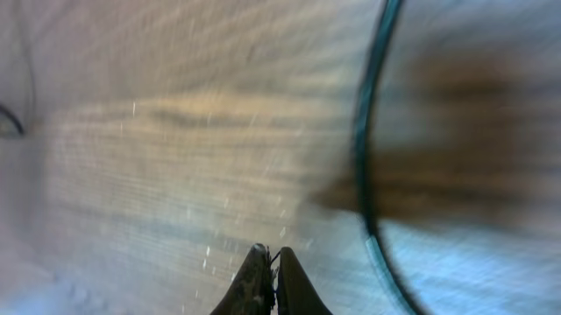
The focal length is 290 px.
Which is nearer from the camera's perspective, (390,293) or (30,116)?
(390,293)

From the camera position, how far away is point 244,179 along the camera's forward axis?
130 millimetres

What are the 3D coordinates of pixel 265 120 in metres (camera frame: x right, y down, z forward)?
(-0.005, -0.015, 0.115)

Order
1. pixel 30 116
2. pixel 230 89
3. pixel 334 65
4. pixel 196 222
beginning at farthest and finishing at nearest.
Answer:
1. pixel 30 116
2. pixel 196 222
3. pixel 230 89
4. pixel 334 65

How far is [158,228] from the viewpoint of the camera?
0.576 ft

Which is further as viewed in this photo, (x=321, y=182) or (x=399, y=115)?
(x=321, y=182)

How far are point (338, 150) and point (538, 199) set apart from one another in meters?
0.058

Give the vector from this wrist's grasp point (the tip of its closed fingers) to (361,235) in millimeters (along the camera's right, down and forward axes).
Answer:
(32, -5, 13)

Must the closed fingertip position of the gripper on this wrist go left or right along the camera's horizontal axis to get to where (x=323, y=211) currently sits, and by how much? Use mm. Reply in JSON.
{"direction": "right", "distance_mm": 18}

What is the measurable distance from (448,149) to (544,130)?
0.87 inches

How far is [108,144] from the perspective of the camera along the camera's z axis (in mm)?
179

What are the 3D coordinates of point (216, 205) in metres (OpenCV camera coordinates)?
(-0.031, 0.025, 0.143)

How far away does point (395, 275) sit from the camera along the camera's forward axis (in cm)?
10.5

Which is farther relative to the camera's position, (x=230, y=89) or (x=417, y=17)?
(x=230, y=89)

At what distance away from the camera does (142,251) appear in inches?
7.60

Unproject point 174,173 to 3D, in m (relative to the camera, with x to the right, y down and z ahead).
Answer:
(-0.056, 0.009, 0.153)

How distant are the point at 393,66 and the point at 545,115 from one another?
0.040 m

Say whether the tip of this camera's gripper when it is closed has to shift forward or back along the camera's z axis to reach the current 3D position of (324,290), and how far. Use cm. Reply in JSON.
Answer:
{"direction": "forward", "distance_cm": 2.8}

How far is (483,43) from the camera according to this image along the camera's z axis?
7.5 cm

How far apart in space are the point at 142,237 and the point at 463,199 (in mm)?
183

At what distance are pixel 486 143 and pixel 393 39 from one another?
0.040 m

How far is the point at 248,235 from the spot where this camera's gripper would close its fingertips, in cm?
4.5

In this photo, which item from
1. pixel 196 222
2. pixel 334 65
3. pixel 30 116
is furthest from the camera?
pixel 30 116

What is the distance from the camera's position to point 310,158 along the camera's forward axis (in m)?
0.110

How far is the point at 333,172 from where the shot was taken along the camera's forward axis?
4.19 inches

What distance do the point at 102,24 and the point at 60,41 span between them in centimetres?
4.8

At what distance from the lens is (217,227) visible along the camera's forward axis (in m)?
0.147
